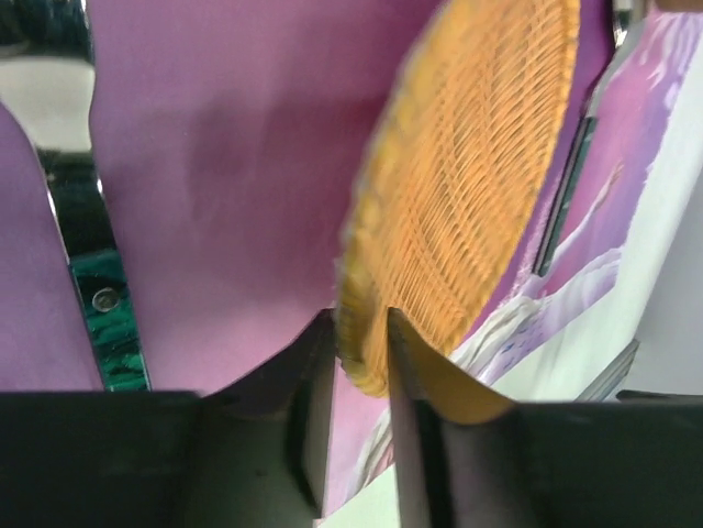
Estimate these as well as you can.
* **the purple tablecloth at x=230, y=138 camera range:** 12.5 centimeters
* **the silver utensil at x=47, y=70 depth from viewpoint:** 9.2 centimeters
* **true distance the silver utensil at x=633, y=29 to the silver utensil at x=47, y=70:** 30.1 centimeters
